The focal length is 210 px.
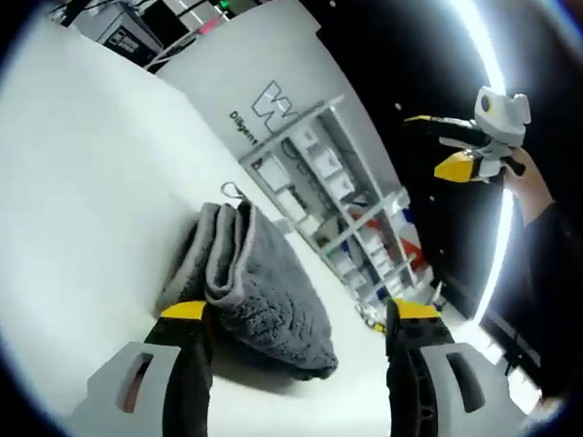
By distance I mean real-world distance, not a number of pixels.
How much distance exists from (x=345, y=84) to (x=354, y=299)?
113.16 inches

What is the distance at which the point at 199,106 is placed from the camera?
7.112 feet

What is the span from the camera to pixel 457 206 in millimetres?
2561

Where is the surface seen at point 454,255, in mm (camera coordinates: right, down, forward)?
(3521, 845, 3418)

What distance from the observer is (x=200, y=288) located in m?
0.12

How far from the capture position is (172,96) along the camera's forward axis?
536 millimetres

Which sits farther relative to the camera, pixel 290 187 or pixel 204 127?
pixel 290 187

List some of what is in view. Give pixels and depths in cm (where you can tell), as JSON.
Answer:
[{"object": "grey folded towel", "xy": [261, 274], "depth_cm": 15.1}, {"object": "logo", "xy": [265, 105], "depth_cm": 243.0}, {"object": "white table", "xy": [70, 172]}]

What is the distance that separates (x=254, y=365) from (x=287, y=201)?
2.56 meters

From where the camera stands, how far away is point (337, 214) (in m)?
3.40

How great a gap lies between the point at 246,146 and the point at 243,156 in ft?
0.45

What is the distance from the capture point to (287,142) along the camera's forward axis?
2.68 meters

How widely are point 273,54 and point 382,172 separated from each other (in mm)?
2665

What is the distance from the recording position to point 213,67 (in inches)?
77.67

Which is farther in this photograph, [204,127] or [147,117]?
[204,127]

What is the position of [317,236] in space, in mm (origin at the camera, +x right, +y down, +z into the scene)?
(444, 298, 3484)

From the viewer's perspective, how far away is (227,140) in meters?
2.49

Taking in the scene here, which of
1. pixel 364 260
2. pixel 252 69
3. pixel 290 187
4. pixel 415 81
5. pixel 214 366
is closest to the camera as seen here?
pixel 214 366
